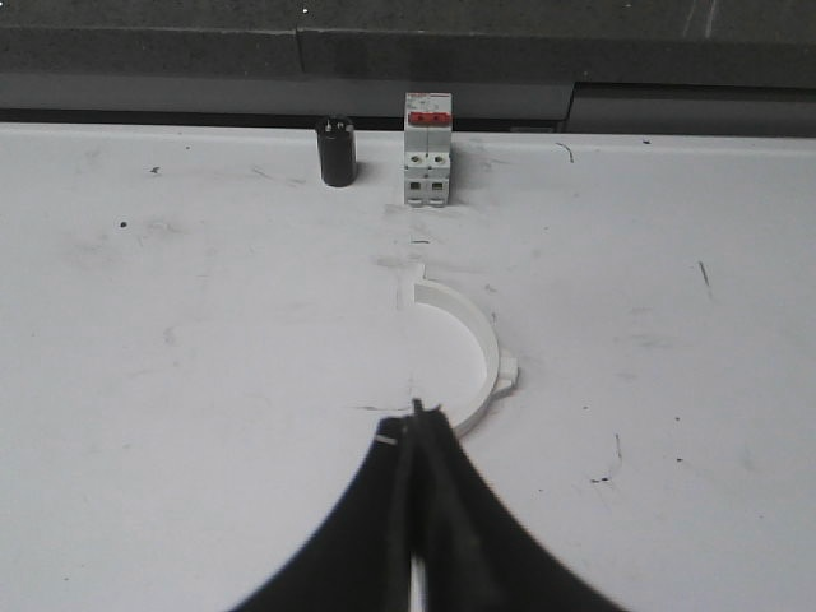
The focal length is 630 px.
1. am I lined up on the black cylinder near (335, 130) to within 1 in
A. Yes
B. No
B
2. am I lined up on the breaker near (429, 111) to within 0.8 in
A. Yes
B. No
B
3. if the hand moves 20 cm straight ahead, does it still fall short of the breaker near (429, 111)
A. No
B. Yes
B
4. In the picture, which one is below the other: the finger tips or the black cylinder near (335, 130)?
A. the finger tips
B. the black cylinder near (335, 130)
A
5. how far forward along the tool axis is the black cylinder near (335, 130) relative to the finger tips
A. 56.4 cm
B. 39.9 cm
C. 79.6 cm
B
